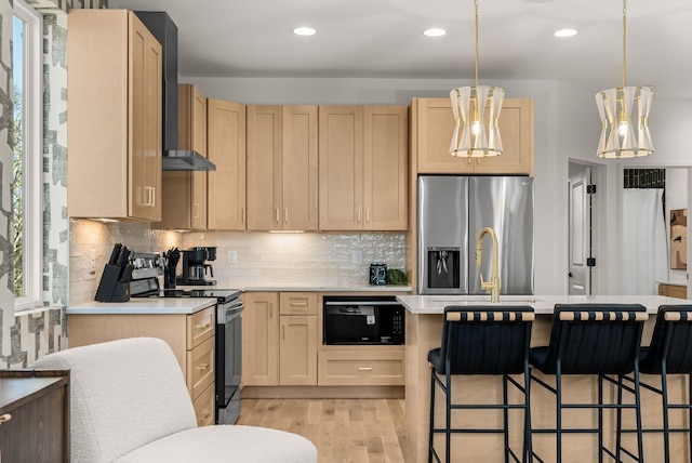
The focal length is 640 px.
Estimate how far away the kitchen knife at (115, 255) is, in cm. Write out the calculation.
Edges: (119, 243), (111, 264)
Actual span across the view ≈ 12.8 cm
Span in pixels = sqrt((119 - 111)^2 + (264 - 243)^2) = 22 px
Depth = focal length * actual span / span in pixels = 640 * 12.8 / 22 = 372.4 cm
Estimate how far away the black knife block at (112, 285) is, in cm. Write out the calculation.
Edges: (110, 264), (110, 302)
Actual span across the view ≈ 21.3 cm
Span in pixels = 302 - 264 = 38 px
Depth = focal length * actual span / span in pixels = 640 * 21.3 / 38 = 358.7 cm
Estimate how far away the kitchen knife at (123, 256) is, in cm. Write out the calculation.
Edges: (125, 246), (120, 265)
Actual span across the view ≈ 11.4 cm
Span in pixels = sqrt((125 - 120)^2 + (265 - 246)^2) = 20 px
Depth = focal length * actual span / span in pixels = 640 * 11.4 / 20 = 364.8 cm
